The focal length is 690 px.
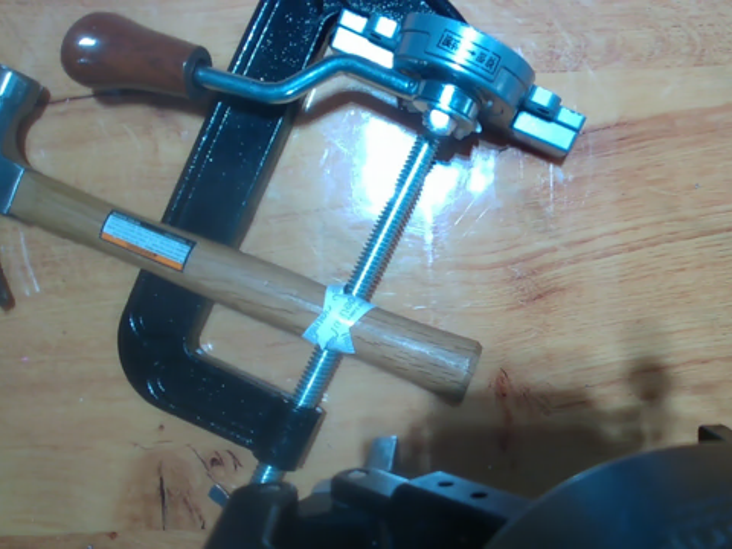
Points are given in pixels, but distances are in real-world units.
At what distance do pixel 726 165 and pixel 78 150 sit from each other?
397 millimetres

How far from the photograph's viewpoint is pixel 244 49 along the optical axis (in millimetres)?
421

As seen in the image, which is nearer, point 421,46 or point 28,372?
point 421,46

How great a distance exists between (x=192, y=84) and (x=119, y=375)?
0.604 feet

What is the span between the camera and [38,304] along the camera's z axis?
17.57 inches

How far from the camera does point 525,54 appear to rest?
16.39 inches

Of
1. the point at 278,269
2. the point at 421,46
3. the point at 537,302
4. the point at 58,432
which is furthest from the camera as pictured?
the point at 58,432

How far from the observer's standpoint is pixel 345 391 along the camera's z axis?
1.416 ft

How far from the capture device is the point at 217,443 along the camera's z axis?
439 mm

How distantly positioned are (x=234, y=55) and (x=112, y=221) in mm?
124

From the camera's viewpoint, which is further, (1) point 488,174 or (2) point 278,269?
(1) point 488,174

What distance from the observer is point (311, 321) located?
15.06 inches

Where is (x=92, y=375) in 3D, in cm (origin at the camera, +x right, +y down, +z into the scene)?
(-16.8, 6.3, 44.4)

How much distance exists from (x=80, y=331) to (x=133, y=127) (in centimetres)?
13.0

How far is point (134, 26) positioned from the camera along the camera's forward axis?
1.292ft

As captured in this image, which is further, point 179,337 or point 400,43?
point 179,337

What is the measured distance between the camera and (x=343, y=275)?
0.43 meters

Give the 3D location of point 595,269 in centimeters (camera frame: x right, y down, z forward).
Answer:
(14.1, -0.3, 41.5)

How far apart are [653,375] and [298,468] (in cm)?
22.5

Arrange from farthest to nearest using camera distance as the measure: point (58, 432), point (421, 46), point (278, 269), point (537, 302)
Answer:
point (58, 432), point (537, 302), point (278, 269), point (421, 46)

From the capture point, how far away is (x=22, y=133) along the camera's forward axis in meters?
0.44

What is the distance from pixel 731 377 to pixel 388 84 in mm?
273

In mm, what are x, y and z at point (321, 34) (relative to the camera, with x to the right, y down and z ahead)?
(-26, -142, 414)
